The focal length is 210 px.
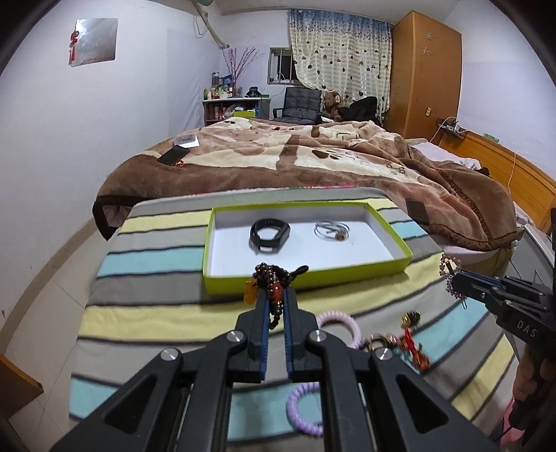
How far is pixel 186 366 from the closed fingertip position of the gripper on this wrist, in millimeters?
76

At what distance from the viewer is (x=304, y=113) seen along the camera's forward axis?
220.0 cm

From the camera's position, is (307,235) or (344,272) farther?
(307,235)

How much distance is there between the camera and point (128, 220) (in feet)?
1.122

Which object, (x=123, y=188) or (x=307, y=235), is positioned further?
(x=123, y=188)

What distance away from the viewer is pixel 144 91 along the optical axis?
120.1cm

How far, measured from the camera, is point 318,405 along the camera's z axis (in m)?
0.143

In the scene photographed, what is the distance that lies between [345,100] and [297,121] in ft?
2.454

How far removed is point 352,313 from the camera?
223 mm

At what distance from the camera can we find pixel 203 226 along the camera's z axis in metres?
0.343

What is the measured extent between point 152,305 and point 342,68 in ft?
9.342

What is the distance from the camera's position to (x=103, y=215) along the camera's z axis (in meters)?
0.690

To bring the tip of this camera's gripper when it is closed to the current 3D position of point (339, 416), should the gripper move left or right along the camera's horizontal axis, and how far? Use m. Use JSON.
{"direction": "right", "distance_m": 0.017}

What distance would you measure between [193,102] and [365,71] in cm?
207.9

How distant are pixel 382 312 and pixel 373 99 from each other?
268.6cm

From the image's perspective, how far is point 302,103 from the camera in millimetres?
2170

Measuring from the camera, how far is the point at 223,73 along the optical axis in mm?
2141

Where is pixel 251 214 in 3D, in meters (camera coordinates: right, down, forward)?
(-0.039, -0.041, 0.346)

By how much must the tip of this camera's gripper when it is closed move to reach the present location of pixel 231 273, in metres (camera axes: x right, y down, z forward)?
(-0.054, 0.009, 0.133)

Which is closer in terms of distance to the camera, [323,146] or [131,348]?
[131,348]

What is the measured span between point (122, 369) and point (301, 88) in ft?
9.199

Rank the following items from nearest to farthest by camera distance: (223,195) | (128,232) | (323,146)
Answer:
(128,232) → (223,195) → (323,146)

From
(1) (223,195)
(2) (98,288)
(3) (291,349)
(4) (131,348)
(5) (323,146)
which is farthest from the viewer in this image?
(5) (323,146)

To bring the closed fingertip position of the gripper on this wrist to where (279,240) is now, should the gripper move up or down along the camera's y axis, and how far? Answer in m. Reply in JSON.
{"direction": "up", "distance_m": 0.032}

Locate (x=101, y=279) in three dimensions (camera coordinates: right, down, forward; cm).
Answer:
(-24.9, 5.9, 22.8)

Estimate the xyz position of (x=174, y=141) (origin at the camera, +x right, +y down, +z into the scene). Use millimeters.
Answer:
(-473, -459, 851)

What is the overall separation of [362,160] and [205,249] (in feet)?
3.078
